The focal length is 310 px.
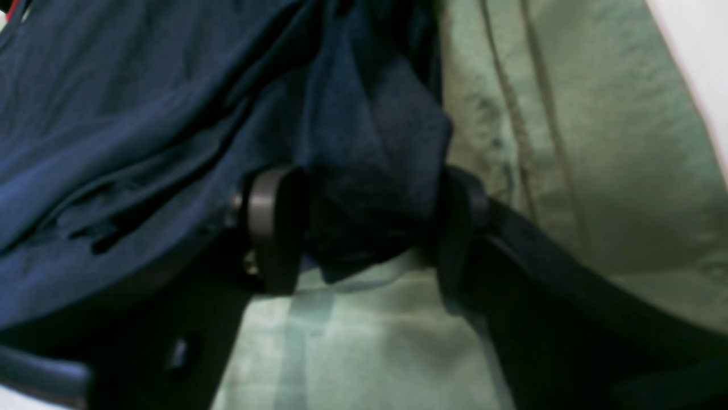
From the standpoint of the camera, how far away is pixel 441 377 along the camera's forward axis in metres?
0.11

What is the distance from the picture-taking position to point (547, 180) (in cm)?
11.2

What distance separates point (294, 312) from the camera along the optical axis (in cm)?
14.0

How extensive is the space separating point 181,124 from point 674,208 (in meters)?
0.19

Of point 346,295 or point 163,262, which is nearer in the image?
point 163,262

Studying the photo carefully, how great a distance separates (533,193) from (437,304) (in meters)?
0.05

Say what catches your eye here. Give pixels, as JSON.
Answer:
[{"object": "shirt", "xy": [141, 114]}]

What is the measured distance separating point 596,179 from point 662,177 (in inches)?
0.73

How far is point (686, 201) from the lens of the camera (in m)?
0.10

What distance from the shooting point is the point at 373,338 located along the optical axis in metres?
0.12

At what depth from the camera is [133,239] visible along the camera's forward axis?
0.15 metres

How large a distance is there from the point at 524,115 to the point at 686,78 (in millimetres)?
51

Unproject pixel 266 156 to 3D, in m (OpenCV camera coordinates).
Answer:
(-0.041, -0.020, 0.129)

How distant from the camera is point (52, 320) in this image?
49 mm

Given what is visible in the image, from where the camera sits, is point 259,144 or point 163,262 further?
point 259,144

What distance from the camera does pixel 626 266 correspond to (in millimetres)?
101

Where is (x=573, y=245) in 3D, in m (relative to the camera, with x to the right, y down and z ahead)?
(0.072, 0.014, 0.107)

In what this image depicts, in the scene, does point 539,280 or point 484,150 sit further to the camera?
point 484,150
